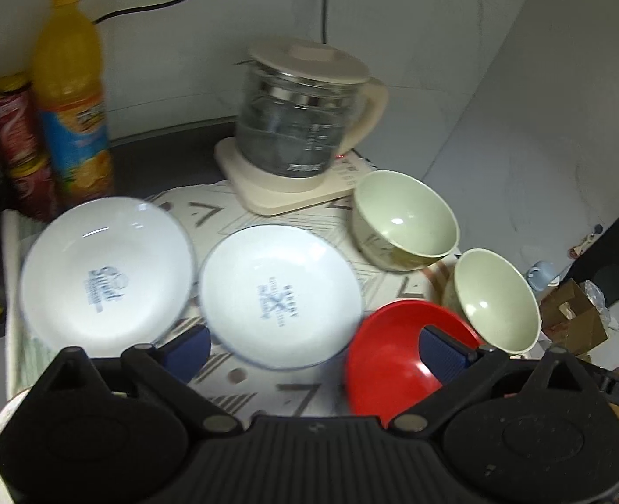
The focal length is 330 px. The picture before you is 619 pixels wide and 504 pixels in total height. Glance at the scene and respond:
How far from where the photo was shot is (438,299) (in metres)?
0.409

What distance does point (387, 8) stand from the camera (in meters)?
0.438

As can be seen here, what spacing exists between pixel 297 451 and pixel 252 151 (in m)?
0.375

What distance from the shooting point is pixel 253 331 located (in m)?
0.318

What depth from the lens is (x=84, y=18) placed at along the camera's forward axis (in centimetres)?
19.3

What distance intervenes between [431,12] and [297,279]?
0.573 m

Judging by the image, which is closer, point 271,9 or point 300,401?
point 300,401

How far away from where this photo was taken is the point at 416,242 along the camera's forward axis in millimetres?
448

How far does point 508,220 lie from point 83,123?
41.64 inches

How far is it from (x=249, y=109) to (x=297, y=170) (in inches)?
3.74

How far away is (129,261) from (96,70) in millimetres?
209

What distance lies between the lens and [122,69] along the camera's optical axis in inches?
12.16

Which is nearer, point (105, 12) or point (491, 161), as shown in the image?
point (105, 12)

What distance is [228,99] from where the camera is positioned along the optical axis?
446 mm

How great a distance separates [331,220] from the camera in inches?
17.44

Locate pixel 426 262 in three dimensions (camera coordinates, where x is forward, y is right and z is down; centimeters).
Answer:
(36.5, 13.6, 1.2)

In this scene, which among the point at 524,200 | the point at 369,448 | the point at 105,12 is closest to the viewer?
the point at 369,448

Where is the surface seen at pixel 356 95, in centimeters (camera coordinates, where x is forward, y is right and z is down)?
(35.2, 5.5, -18.4)

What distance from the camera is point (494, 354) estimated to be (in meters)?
0.087

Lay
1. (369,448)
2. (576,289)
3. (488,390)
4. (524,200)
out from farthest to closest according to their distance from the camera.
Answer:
(576,289)
(524,200)
(488,390)
(369,448)

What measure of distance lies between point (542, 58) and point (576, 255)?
568mm

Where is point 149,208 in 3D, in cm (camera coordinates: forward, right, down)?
(33.6, -18.0, -4.8)

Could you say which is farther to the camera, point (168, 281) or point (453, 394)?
point (168, 281)
